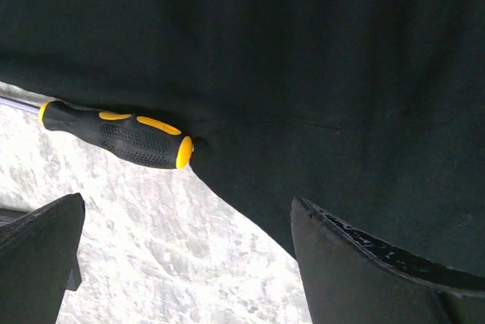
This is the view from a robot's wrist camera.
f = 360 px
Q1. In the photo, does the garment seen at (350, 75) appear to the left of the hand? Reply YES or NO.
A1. NO.

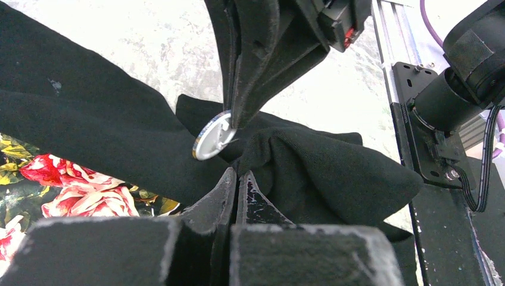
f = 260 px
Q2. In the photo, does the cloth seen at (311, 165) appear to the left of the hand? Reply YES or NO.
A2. NO.

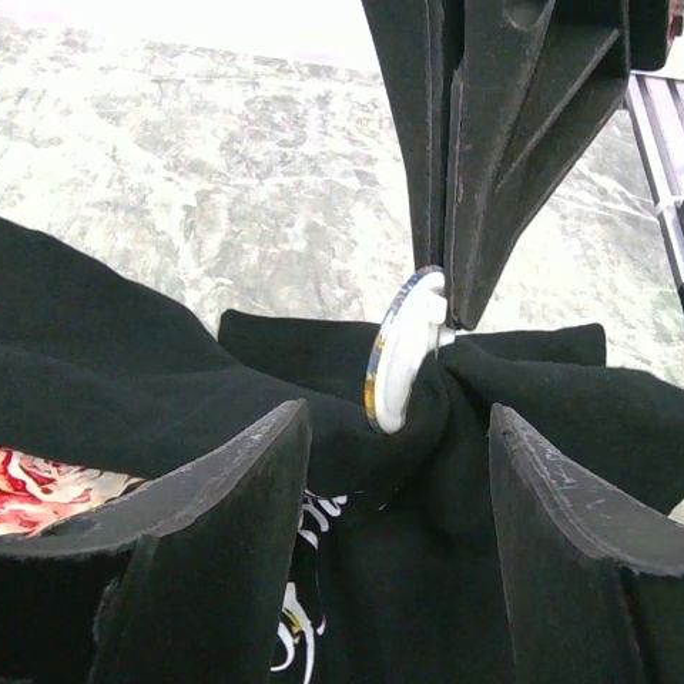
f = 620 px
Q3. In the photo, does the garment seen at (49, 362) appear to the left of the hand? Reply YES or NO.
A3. YES.

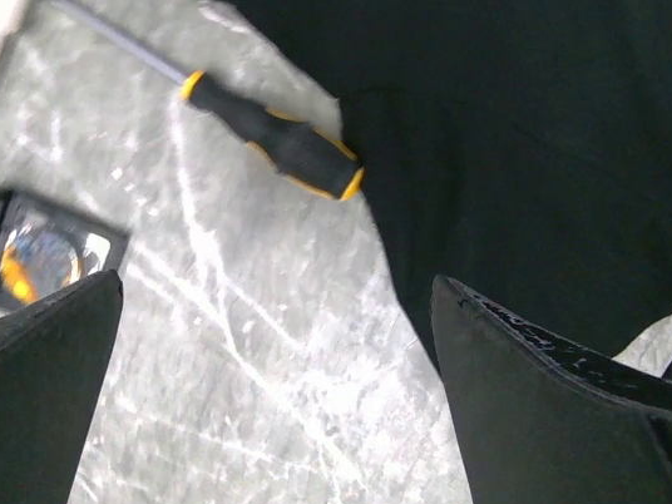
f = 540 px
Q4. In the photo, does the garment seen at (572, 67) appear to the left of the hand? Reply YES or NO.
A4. NO.

